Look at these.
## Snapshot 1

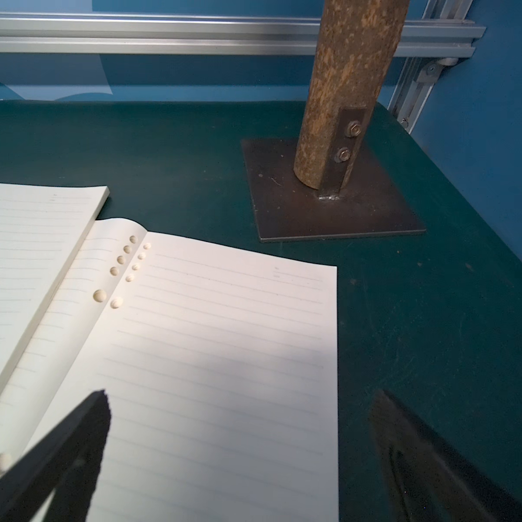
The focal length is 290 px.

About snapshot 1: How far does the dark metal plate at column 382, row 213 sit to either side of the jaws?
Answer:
Right by 0.138 m.
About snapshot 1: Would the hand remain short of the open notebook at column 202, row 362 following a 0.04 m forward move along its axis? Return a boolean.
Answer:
True
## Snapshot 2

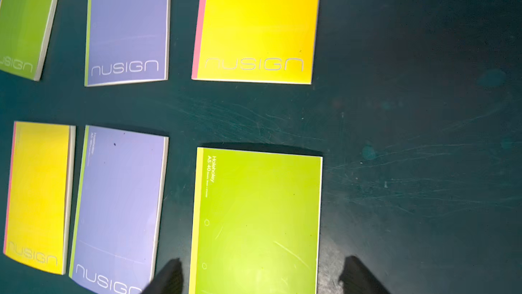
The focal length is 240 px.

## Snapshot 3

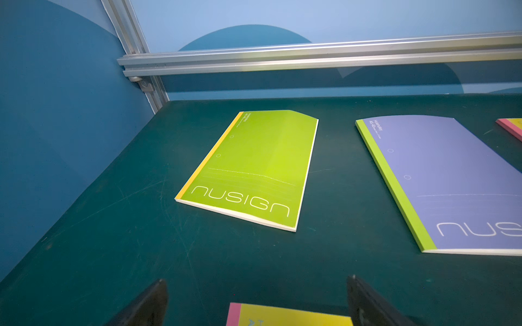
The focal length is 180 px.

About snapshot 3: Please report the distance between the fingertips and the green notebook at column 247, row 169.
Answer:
0.161 m.
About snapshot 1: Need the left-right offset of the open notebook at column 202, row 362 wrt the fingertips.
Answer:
Left by 0.020 m.
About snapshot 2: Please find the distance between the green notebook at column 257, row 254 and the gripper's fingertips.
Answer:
0.188 m.
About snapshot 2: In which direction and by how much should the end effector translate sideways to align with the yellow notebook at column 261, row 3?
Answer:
Right by 0.002 m.
